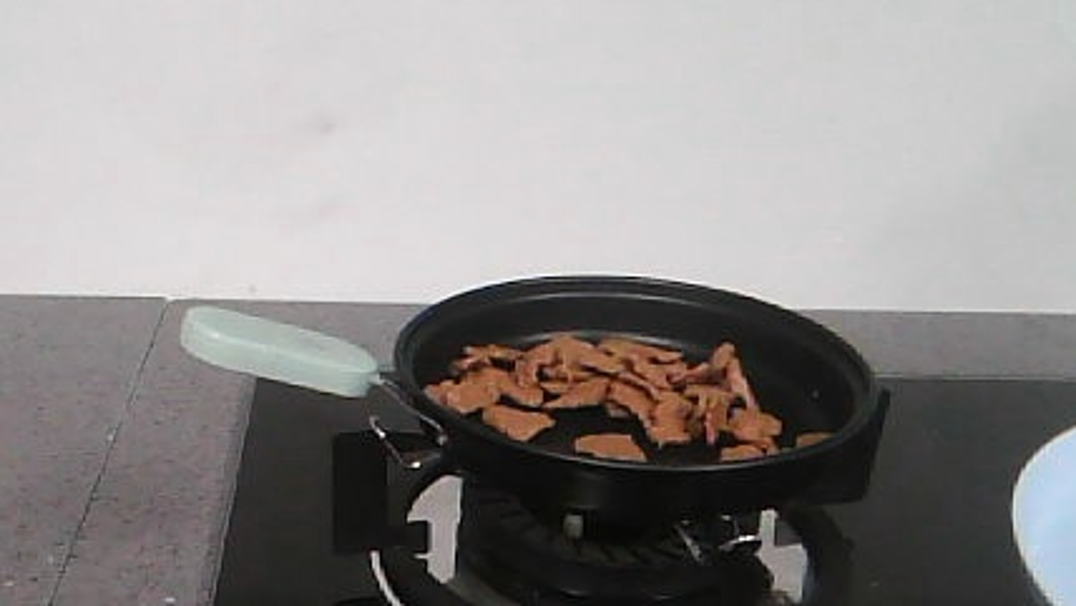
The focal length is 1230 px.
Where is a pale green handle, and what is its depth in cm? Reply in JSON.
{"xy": [262, 348], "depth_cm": 37.9}
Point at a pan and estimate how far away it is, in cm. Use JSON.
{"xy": [808, 373], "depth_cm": 45.5}
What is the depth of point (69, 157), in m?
0.675
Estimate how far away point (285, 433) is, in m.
0.568
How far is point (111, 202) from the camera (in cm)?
68.8
